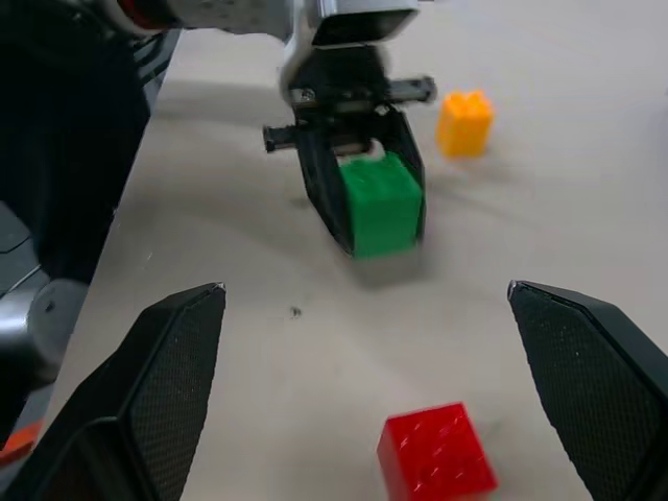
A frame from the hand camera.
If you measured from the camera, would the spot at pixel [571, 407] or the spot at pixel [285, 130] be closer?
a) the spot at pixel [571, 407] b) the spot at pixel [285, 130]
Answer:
a
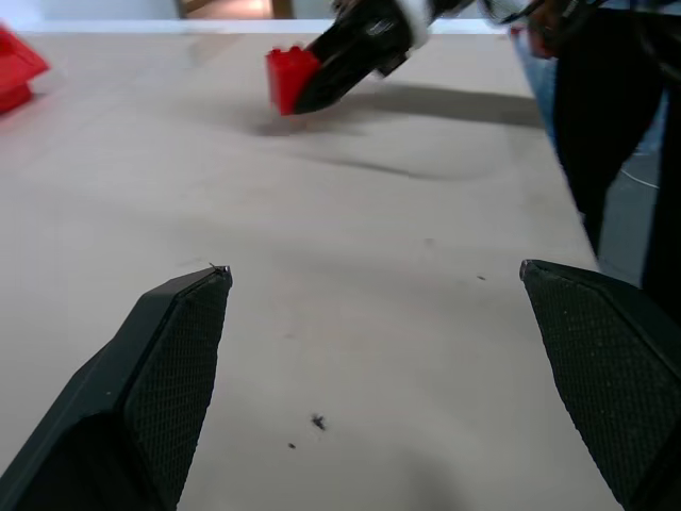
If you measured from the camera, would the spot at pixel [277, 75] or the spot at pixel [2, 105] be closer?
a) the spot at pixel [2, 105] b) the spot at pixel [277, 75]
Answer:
b
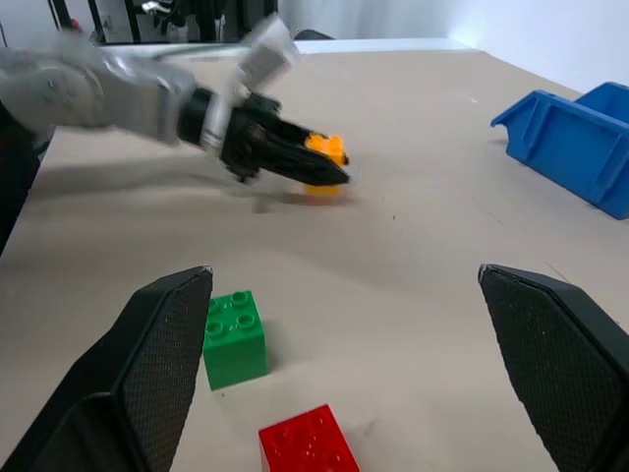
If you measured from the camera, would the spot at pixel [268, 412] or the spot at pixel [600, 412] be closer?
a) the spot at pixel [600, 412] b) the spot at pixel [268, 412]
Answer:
a
